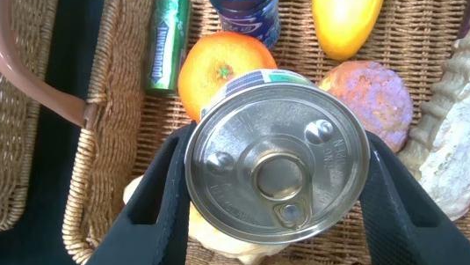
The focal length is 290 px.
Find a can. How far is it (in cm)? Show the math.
Position in the image: (171, 11)
Edges: (149, 42), (186, 45)
Size in pixels = √((186 − 149)² + (45 − 42)²) = 37 px
Physical size ≈ 3.1 cm
Depth = focal length × physical size / size in pixels = 290 × 3.1 / 37 = 24.3 cm
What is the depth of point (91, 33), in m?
0.266
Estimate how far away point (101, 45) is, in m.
0.188
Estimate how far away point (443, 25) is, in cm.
24.9
